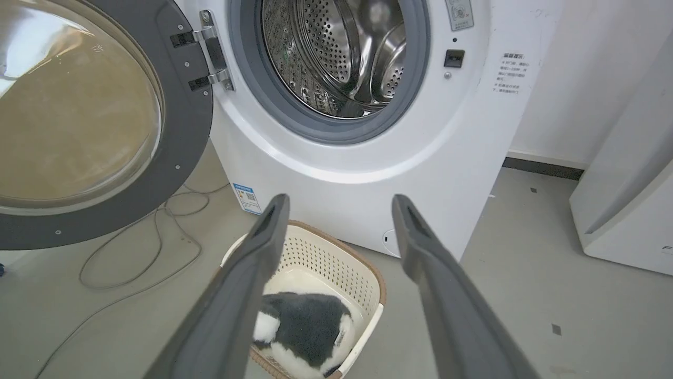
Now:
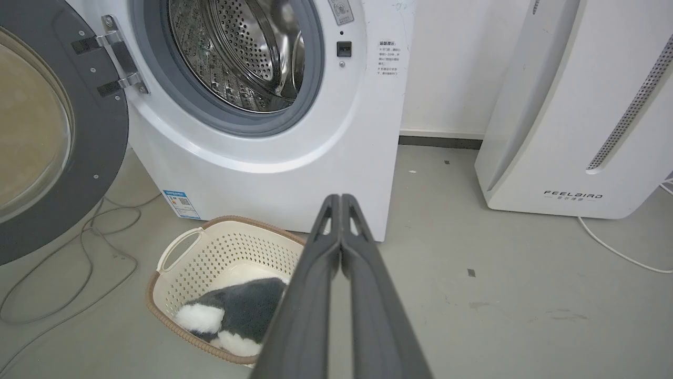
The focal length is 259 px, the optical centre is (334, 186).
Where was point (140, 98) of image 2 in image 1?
[225, 94]
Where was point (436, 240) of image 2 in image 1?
[515, 282]
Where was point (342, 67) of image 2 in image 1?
[447, 78]
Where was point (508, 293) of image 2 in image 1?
[601, 363]
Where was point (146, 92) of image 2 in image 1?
[231, 89]
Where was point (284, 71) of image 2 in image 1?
[361, 74]
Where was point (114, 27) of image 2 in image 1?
[210, 23]
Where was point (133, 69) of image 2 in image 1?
[223, 66]
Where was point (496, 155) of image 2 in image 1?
[606, 193]
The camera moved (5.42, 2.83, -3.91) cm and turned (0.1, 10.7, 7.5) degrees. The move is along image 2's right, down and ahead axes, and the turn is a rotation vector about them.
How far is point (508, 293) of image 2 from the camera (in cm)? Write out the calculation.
Match in image 1: (601, 363)
Lens distortion: too large to triangulate
Estimated depth ≈ 58.1 cm
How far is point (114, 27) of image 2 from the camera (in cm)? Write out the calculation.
Match in image 1: (210, 23)
Lens distortion: too large to triangulate
Estimated depth ≈ 43.8 cm
